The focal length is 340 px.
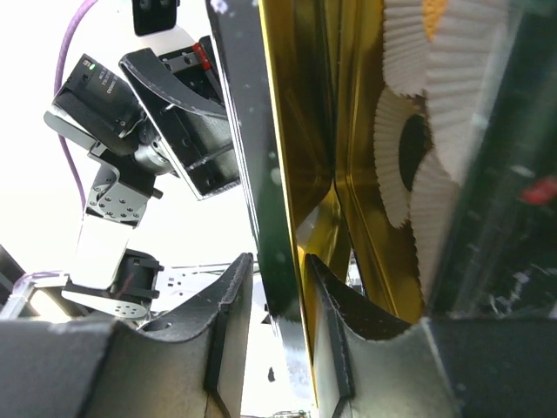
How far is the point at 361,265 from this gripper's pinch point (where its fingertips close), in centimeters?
7.7

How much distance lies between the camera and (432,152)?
0.532 feet

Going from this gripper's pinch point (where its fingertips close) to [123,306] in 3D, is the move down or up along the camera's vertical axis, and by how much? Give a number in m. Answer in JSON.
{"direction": "down", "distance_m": 0.121}

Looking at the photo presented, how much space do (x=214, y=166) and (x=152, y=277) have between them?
380 mm

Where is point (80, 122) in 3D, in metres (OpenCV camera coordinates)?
(-0.165, -0.074, 0.276)

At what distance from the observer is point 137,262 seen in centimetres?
53.5

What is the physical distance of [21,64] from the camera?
61.3 cm

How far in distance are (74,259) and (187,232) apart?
0.505 metres

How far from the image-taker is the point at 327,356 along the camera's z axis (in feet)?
0.240

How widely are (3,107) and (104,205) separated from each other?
0.525 m

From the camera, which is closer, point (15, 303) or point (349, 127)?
point (349, 127)

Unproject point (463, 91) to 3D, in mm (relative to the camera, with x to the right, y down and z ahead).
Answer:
(72, -48, 134)

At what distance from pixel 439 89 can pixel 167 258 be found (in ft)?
3.239

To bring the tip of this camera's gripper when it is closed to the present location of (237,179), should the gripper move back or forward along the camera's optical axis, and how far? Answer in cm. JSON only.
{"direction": "forward", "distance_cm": 7.7}

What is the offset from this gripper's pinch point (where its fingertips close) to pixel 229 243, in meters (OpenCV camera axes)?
(-0.151, 0.070, 0.843)

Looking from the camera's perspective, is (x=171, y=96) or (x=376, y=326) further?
(x=171, y=96)

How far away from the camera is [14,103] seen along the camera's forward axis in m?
0.661

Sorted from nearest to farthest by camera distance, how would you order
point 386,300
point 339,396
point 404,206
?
point 339,396, point 386,300, point 404,206

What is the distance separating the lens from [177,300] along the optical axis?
1.803 ft

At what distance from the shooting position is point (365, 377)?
0.176 feet

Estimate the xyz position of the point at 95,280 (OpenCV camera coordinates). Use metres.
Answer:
(-0.259, 0.094, 0.469)

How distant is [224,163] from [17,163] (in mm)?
770

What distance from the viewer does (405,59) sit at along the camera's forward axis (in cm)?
19.0

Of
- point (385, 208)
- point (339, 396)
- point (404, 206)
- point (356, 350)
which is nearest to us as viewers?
point (356, 350)

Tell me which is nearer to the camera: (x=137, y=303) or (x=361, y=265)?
(x=361, y=265)

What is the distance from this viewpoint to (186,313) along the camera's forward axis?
8.0cm
